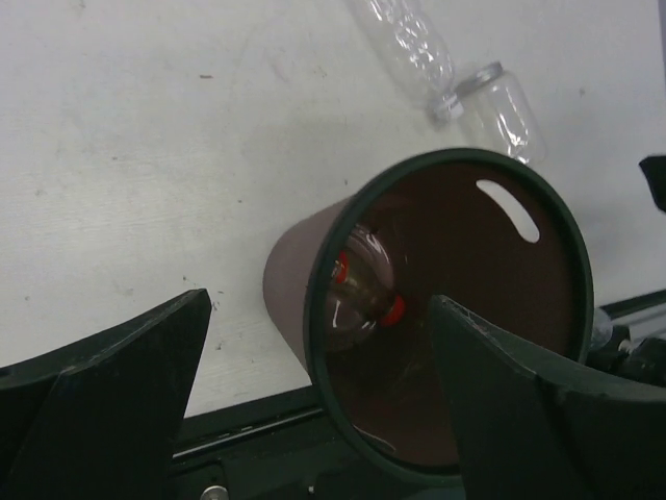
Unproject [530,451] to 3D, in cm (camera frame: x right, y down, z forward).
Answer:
(3.6, 3.6, 7.3)

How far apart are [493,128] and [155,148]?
415 millimetres

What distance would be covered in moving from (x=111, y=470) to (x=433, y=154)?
19.4cm

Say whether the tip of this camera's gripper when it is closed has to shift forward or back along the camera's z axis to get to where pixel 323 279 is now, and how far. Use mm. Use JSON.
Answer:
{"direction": "forward", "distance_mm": 54}

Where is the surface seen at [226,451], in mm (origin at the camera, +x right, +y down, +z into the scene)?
(-112, 210, 434)

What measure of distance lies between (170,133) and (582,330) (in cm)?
39.7

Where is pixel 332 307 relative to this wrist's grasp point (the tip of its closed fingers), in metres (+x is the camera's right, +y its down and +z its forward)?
(0.007, 0.042, 0.310)

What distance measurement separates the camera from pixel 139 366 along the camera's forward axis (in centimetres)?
9.9

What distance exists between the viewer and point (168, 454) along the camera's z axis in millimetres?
117

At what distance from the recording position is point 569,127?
58.0 cm

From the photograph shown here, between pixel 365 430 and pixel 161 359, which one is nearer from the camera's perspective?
pixel 161 359

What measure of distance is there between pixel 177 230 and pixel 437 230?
25.5 centimetres

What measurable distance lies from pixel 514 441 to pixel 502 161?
7.49 inches

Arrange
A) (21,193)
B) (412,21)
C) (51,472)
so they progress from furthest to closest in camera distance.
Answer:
1. (412,21)
2. (21,193)
3. (51,472)

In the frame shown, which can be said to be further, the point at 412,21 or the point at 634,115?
the point at 634,115

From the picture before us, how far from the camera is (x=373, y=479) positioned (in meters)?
0.487

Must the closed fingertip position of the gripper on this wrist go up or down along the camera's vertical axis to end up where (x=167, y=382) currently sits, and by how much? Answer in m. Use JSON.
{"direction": "down", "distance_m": 0.019}

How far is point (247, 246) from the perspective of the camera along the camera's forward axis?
0.436m

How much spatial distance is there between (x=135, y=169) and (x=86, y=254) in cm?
9.4

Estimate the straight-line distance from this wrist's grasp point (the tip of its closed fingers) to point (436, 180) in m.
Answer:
0.176

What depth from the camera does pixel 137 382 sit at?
3.84 inches

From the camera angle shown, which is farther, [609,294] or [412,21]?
[609,294]

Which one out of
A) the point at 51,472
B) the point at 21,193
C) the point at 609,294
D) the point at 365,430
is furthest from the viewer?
the point at 609,294

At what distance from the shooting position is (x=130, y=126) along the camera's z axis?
39.8cm

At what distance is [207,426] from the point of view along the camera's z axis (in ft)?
1.405

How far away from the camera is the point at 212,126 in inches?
16.68

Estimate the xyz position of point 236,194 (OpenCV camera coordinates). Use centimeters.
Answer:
(-9.9, -6.4, 43.2)
